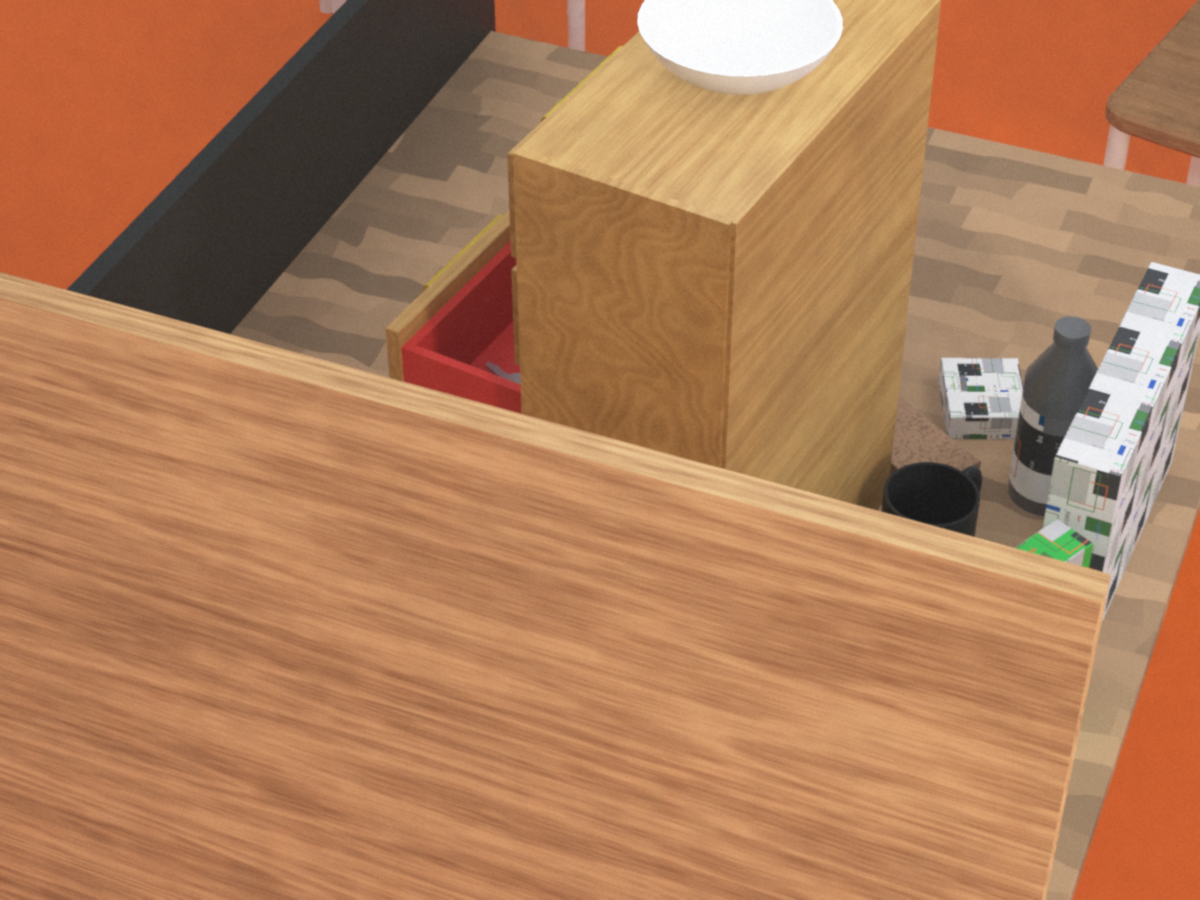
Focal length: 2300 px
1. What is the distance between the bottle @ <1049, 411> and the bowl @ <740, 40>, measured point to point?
1.6 ft
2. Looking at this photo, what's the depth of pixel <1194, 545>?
10.0 ft
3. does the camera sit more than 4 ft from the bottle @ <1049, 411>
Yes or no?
Yes
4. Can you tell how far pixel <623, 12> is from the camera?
13.4 ft
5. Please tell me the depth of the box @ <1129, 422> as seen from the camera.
5.9 ft
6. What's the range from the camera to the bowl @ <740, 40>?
5.4 ft
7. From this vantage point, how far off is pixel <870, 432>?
6.3 ft
